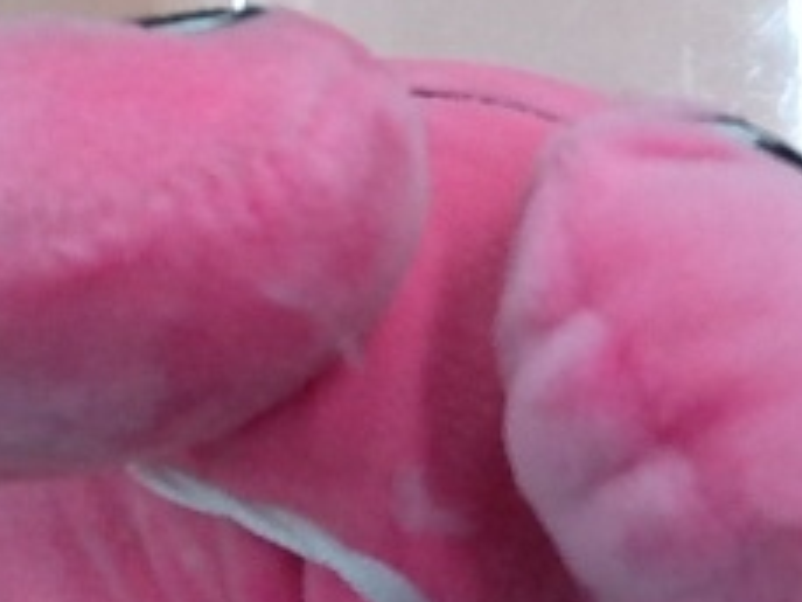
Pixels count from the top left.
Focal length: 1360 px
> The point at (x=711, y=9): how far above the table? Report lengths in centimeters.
~0.0 cm.
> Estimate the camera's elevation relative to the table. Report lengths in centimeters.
~35.4 cm.
